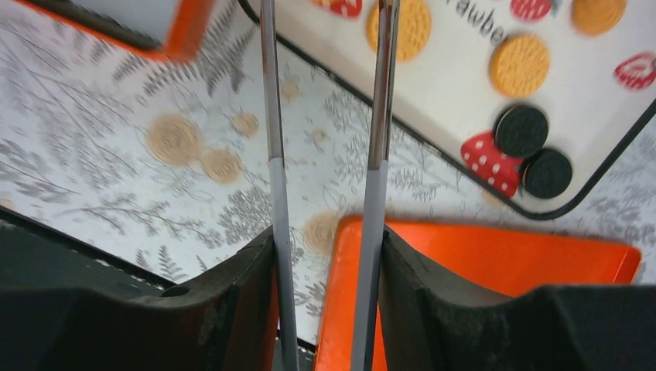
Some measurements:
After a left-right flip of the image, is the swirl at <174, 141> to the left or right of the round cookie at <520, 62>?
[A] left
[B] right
B
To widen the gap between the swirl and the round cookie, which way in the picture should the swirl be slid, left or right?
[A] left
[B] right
A
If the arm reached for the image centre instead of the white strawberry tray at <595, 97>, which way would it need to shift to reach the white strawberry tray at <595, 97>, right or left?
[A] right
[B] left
A
